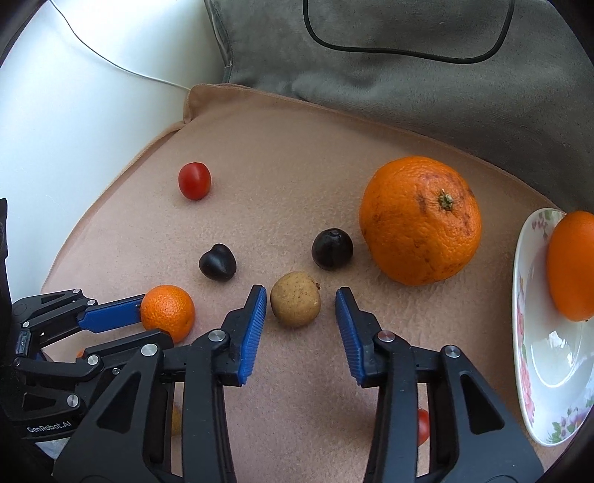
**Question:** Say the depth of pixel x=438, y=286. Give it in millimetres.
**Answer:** 115 millimetres

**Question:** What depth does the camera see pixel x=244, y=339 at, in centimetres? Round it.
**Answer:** 8 centimetres

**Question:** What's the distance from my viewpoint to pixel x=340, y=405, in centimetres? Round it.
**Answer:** 9 centimetres

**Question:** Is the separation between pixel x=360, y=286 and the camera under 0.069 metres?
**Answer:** nope

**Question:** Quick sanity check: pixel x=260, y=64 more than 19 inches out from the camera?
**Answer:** nope

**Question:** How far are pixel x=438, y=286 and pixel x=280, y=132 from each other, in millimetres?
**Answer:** 199 millimetres

